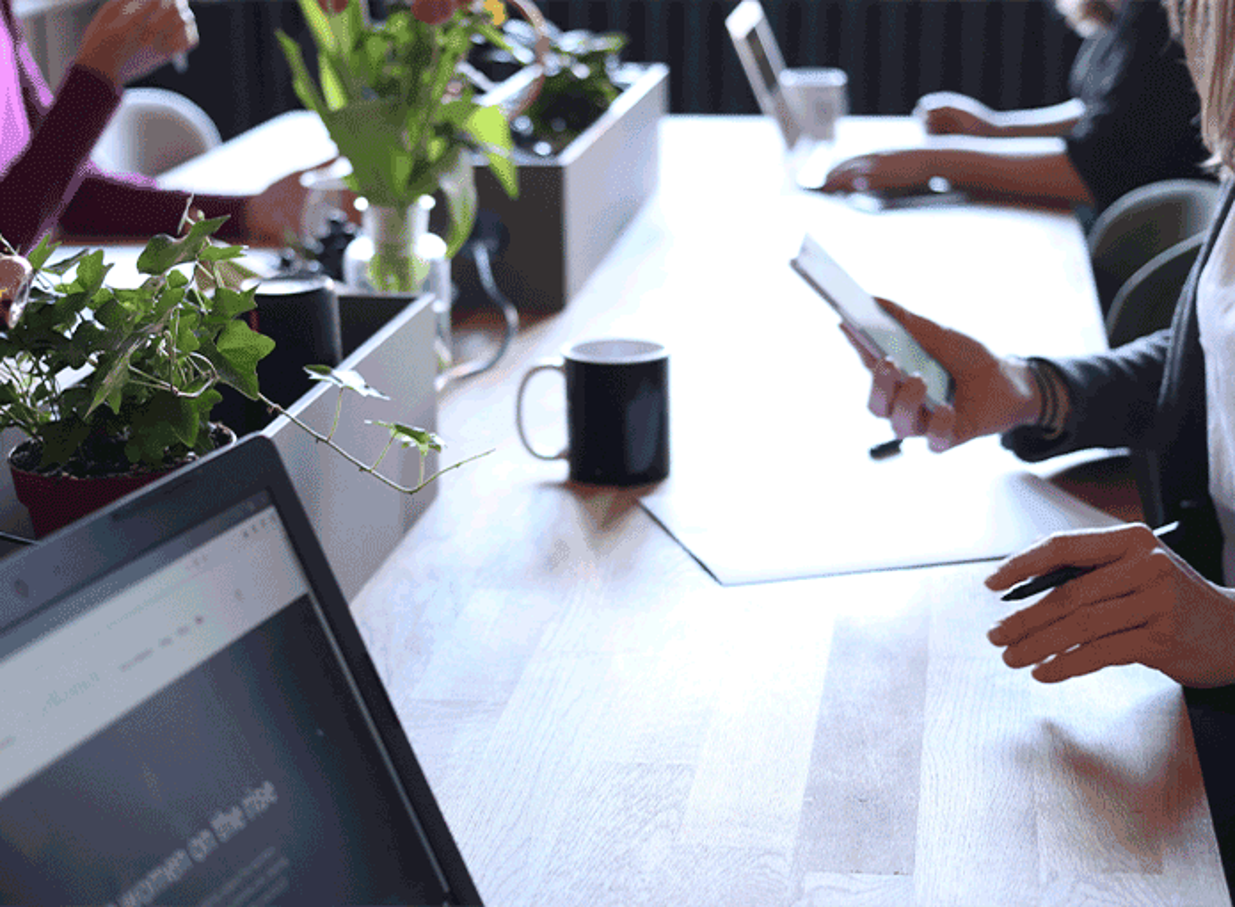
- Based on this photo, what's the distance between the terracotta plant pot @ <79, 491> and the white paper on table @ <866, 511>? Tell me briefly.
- Looks like 0.54 m.
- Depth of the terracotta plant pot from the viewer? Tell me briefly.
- It's roughly 1.16 m from the lens.
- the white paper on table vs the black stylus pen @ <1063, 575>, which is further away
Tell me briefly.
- The white paper on table is deeper.
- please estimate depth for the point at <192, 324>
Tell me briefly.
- Estimated at 1.16 m.
